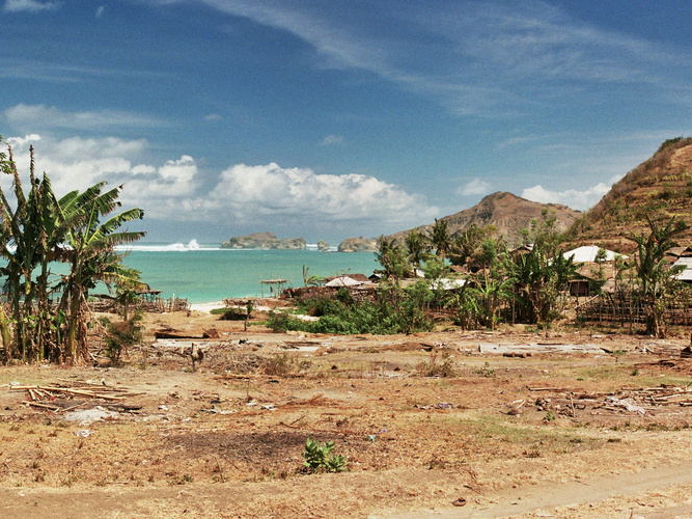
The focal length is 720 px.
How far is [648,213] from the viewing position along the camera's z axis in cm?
5536

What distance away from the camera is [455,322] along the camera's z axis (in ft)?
96.1

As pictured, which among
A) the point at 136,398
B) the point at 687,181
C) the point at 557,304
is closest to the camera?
the point at 136,398

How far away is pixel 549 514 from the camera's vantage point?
761 centimetres

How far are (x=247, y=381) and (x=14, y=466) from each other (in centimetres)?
742

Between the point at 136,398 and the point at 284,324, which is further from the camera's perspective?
the point at 284,324

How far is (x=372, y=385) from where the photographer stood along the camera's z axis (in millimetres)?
15745

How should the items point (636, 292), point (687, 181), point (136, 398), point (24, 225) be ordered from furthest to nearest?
point (687, 181) > point (636, 292) > point (24, 225) > point (136, 398)

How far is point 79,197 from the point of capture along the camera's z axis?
1763cm

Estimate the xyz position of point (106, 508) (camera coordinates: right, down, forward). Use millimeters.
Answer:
(-2514, 2601, 7493)

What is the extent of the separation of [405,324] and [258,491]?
20.3 m

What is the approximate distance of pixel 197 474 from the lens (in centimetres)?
873

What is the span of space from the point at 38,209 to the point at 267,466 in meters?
10.8

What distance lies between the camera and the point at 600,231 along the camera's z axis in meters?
56.8

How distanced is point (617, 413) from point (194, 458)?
277 inches

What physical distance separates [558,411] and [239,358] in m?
9.41

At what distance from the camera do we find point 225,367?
1830 centimetres

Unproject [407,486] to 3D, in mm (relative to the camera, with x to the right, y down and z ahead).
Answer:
(692, 2598, 8338)

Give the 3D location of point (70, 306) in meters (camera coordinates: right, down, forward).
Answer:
(-6.92, 1.18, 17.87)

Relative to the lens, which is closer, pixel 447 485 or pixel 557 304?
pixel 447 485

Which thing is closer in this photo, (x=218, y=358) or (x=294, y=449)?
(x=294, y=449)

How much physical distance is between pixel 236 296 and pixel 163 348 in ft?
125

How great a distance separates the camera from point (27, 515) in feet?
23.8
